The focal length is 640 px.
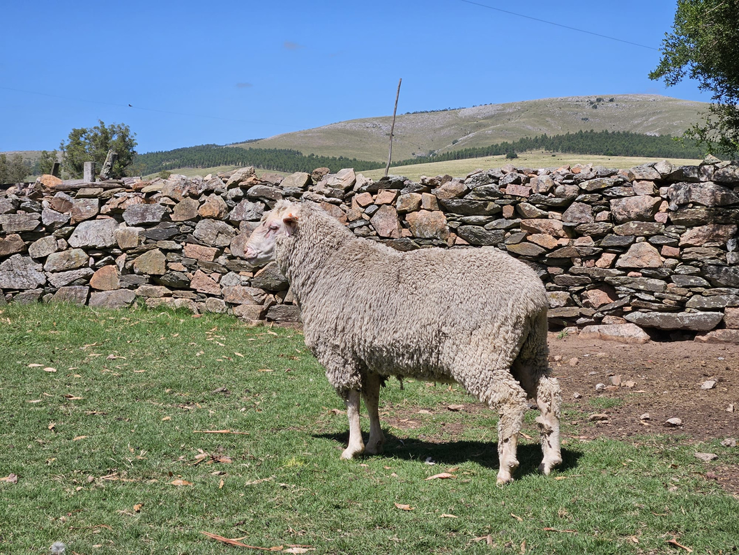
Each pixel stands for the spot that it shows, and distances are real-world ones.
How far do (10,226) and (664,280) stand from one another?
1114cm

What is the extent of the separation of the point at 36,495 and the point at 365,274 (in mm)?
2831

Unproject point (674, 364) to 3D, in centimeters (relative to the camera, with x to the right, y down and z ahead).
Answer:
(364, 104, 759)

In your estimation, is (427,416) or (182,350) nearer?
(427,416)

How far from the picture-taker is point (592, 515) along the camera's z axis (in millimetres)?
3953

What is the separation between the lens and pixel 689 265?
8945 mm

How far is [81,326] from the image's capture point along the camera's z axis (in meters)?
9.73

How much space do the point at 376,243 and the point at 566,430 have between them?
246 centimetres

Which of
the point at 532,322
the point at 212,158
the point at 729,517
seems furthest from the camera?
the point at 212,158

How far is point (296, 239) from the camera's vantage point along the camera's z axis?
5.55 meters

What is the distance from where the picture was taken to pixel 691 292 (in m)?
8.95

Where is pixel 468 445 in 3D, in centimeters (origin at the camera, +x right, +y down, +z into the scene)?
(88, 148, 562)

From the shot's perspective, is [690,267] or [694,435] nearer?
[694,435]

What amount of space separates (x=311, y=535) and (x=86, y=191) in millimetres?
9843

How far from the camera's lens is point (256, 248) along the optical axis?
5.70 metres

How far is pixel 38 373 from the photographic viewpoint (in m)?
7.42

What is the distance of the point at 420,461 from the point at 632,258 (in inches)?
221

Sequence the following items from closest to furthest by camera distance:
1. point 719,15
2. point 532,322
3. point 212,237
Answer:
point 532,322 → point 719,15 → point 212,237

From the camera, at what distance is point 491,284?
4586mm

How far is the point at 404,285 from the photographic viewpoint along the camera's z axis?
16.1 feet

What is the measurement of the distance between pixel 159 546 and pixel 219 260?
7763mm

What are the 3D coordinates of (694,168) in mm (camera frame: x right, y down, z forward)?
(4567, -1527, 8922)

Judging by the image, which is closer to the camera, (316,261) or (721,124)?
(316,261)
